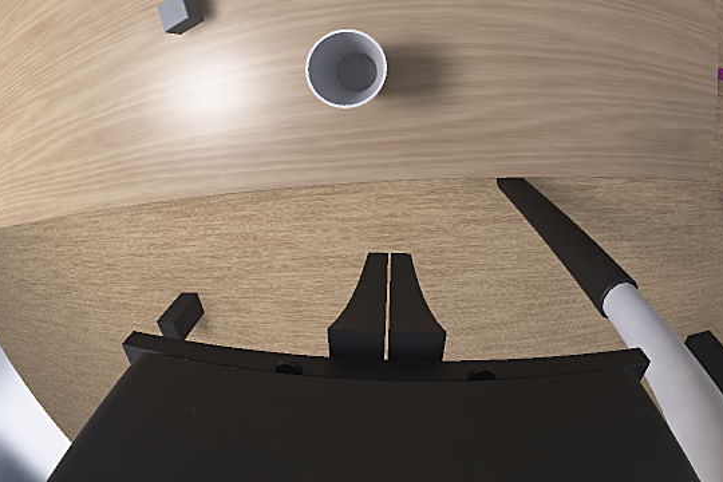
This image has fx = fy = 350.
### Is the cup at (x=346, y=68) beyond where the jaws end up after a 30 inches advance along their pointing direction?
no

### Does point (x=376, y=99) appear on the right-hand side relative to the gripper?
no

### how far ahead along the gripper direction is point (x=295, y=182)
37.8 centimeters

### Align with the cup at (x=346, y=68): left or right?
left

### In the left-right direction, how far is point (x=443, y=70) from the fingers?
right: 6.7 centimeters

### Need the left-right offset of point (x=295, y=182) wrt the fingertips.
left: 14.1 centimeters

